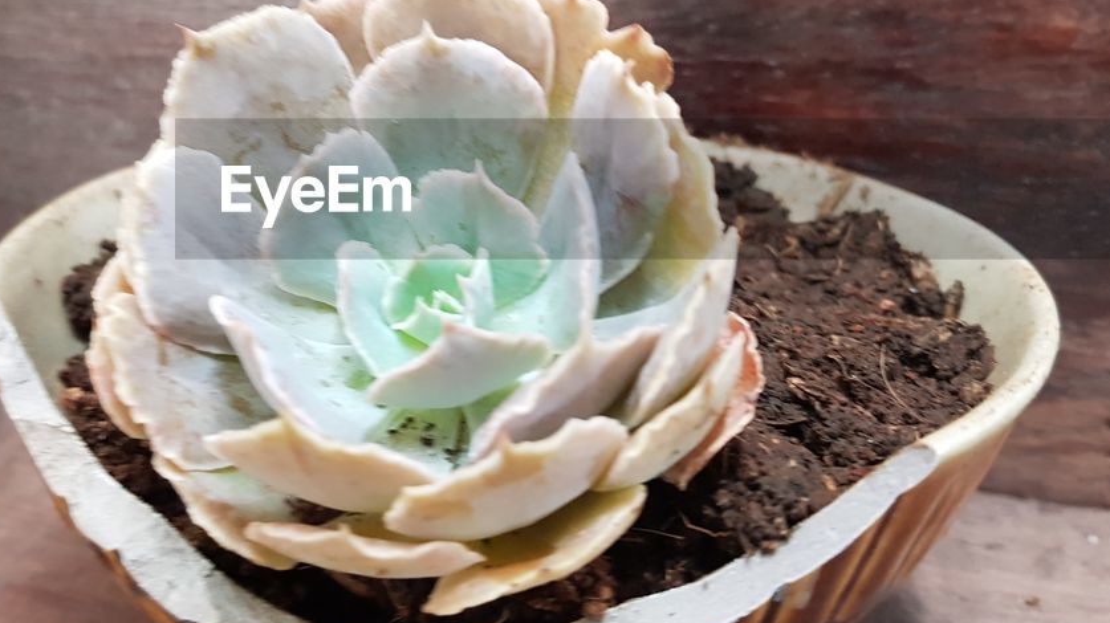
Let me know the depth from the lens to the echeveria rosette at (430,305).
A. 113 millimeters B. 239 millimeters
B

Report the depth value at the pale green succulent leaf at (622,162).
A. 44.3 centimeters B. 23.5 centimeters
B

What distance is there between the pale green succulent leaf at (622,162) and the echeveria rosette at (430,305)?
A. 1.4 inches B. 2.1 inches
A

